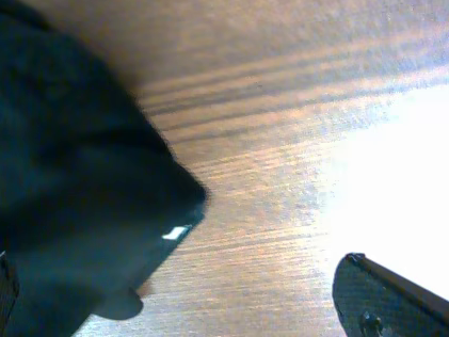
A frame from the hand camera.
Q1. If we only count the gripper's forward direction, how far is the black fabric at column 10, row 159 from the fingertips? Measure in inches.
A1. Around 2.4 in

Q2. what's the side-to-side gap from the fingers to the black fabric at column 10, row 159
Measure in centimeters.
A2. Left by 7.2 cm

